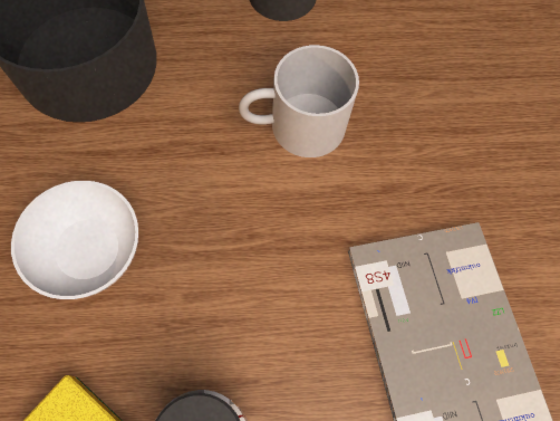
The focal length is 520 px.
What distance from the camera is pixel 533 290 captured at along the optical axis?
1.738 feet

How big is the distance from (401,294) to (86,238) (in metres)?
0.323

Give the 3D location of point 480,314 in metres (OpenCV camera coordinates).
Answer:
(0.195, 0.101, 0.506)

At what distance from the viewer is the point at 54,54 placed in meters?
0.611

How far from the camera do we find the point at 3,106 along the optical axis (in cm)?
58.7

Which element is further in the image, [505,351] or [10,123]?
[10,123]

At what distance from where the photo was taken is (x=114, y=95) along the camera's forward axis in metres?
0.560

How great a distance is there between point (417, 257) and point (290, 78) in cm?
23.3

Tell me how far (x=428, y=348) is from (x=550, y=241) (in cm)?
18.4

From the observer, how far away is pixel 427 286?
0.514 m

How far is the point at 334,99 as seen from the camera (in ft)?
1.948

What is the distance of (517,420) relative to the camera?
471 millimetres

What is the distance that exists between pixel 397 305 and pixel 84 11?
50.8 cm

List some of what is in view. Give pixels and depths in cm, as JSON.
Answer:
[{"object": "mug", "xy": [308, 91], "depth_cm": 59.8}, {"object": "book", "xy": [447, 344], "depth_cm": 49.4}, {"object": "bowl", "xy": [75, 240], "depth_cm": 52.6}]

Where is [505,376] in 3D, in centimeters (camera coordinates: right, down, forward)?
(21.1, 15.5, 48.5)

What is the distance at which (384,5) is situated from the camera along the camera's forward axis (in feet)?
2.174
